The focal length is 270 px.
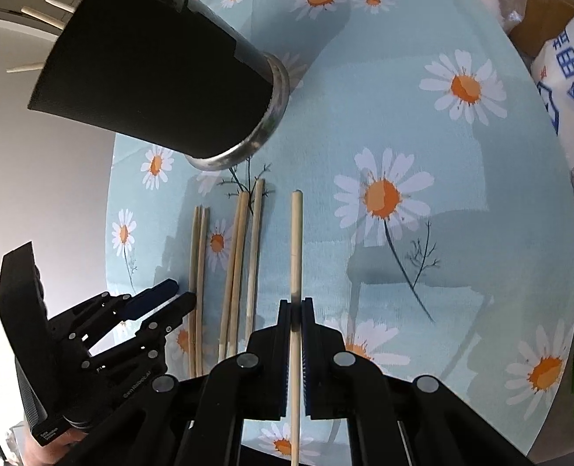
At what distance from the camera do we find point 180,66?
11.8 cm

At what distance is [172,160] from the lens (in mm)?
251

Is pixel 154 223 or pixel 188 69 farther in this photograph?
pixel 154 223

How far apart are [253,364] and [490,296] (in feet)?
0.447

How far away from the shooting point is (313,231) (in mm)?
176

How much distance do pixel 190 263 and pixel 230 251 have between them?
0.048 m

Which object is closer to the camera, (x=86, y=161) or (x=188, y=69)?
(x=188, y=69)

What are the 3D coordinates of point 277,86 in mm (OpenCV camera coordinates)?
(-8, -114, 187)

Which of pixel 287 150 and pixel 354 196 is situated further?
pixel 287 150

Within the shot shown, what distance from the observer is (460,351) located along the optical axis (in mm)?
125

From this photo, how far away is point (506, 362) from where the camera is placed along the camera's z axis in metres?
0.108

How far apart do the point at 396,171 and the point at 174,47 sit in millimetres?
147

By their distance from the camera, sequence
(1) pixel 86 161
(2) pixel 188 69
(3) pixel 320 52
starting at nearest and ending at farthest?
(2) pixel 188 69
(3) pixel 320 52
(1) pixel 86 161

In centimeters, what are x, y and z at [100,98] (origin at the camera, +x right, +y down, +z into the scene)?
(-9.8, -7.1, 10.2)

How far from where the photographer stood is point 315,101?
0.592ft

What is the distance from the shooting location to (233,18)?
232 millimetres

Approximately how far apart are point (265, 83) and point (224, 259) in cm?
14.0

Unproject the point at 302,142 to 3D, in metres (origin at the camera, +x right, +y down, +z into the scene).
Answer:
(0.011, -0.064, 0.184)

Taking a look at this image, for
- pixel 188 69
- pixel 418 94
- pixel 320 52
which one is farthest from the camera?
pixel 320 52

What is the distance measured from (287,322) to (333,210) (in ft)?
0.292

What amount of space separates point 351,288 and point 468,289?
2.87 inches

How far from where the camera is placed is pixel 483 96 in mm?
123

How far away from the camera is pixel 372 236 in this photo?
0.517 ft
